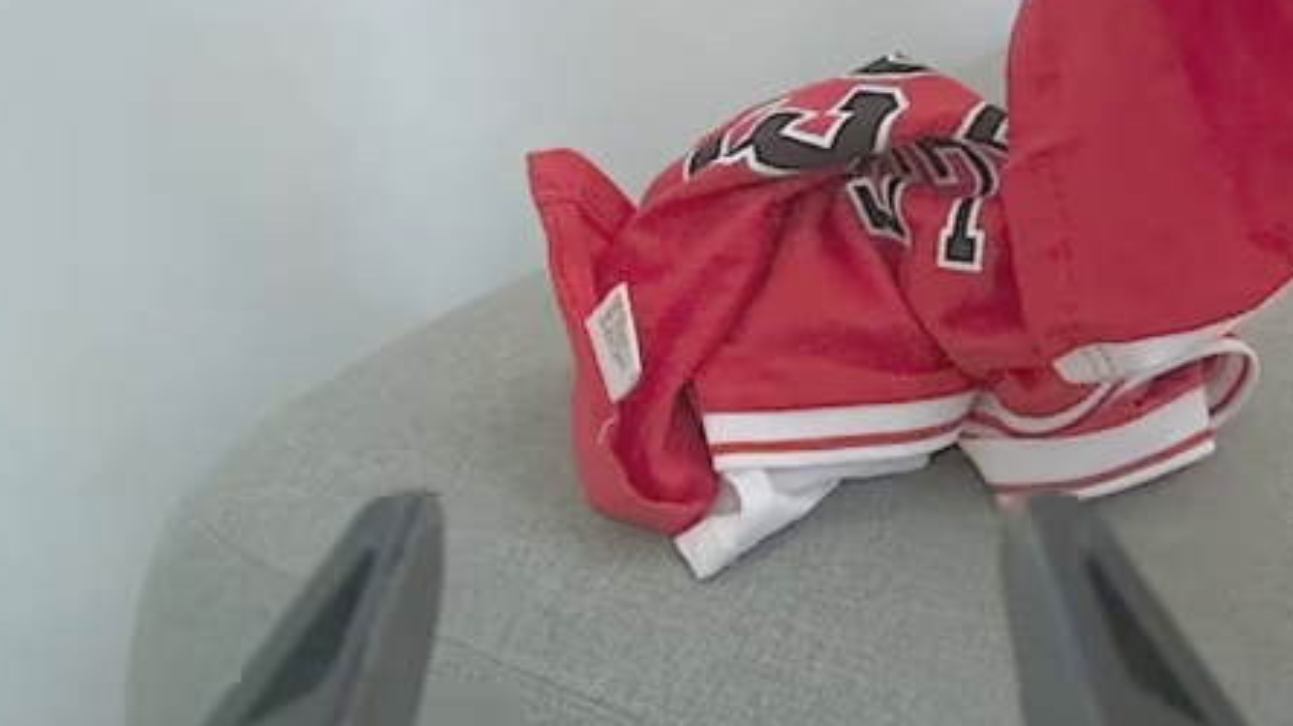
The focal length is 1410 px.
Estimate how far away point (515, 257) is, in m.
0.794
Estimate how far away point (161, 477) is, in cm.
62.5
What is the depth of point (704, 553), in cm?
39.9
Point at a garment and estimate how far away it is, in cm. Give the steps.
Position in the image: (788, 291)
Opposite edges: (844, 76), (923, 460)
Apparent span = sqrt((923 - 844)^2 + (460 - 76)^2) = 392 px
Actual span: about 11.3 cm
Depth = focal length * actual span / apparent span = 1410 * 11.3 / 392 = 40.6 cm
